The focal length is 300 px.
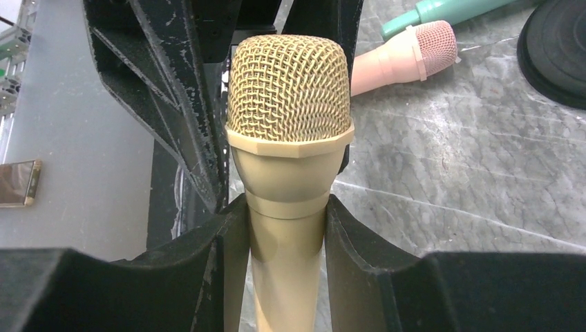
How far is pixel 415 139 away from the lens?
0.28m

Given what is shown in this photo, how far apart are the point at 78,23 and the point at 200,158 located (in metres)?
0.66

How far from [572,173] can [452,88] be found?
11.4 cm

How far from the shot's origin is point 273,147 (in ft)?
0.31

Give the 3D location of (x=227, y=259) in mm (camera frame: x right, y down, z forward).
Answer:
(-22, 29, 92)

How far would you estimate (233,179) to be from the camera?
34.7 centimetres

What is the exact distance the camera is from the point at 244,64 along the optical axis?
0.10 m

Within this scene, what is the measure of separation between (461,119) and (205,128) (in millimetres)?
246

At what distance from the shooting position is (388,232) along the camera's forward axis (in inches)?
10.59

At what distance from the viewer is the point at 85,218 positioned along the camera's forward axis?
42.9 cm

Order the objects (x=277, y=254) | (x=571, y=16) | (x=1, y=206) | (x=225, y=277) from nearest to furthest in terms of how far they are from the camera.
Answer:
1. (x=225, y=277)
2. (x=277, y=254)
3. (x=571, y=16)
4. (x=1, y=206)

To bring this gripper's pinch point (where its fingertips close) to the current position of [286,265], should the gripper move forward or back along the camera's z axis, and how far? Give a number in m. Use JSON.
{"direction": "back", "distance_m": 0.022}

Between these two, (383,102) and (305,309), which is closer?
(305,309)

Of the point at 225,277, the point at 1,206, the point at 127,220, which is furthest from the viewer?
the point at 1,206

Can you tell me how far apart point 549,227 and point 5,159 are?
80.7cm

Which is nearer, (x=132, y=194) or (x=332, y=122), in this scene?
(x=332, y=122)

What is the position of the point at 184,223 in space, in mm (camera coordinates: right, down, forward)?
(-136, 70, 355)

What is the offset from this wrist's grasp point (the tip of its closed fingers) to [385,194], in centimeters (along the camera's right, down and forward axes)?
(8.6, 0.9, 12.9)

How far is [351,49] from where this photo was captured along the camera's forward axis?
130mm

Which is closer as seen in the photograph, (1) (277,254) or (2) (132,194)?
(1) (277,254)

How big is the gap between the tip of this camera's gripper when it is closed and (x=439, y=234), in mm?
168

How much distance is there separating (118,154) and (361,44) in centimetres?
36.5

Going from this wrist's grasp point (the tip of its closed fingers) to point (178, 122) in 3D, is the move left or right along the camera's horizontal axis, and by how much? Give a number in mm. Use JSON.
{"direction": "left", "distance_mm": 41}

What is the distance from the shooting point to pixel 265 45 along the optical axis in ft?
0.30

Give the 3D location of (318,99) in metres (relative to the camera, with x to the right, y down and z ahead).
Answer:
(0.006, -0.020, 0.094)

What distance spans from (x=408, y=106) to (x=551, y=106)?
0.11 m

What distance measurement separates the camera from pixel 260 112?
0.310ft
